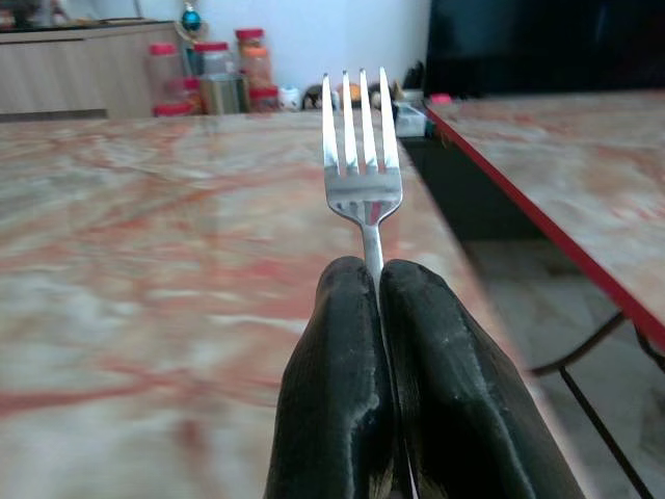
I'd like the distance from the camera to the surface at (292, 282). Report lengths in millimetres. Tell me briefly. The z-distance from the camera to the surface at (292, 282) is 323 millimetres.
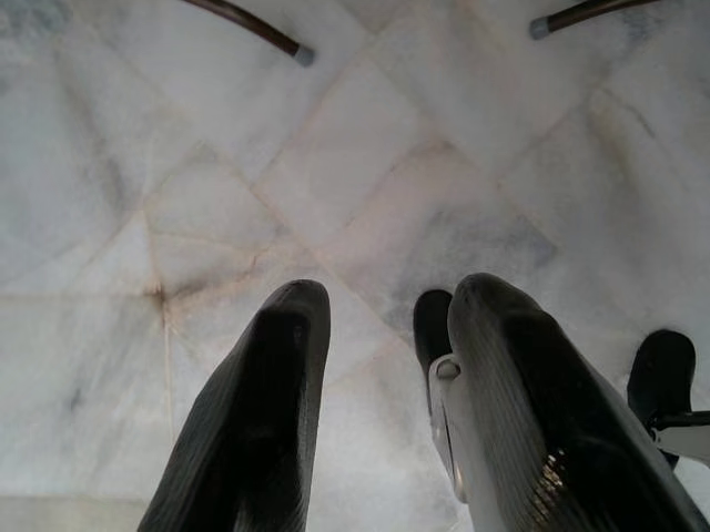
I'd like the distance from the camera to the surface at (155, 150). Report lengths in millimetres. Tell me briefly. The z-distance from the camera to the surface at (155, 150) is 718 millimetres.
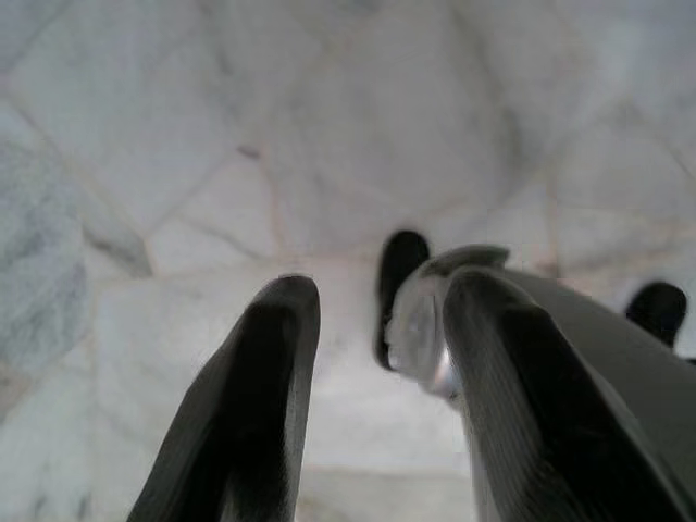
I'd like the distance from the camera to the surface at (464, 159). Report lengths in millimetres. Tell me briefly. The z-distance from the camera to the surface at (464, 159) is 618 millimetres.
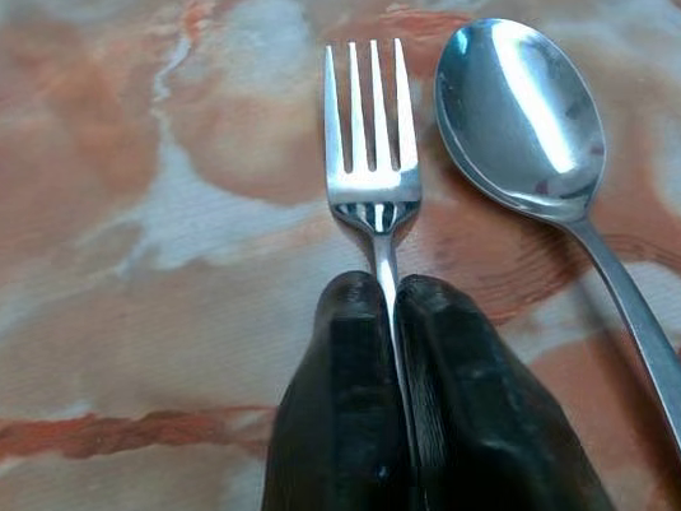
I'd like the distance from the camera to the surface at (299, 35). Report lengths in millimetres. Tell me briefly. The z-distance from the camera to the surface at (299, 35) is 170 millimetres.
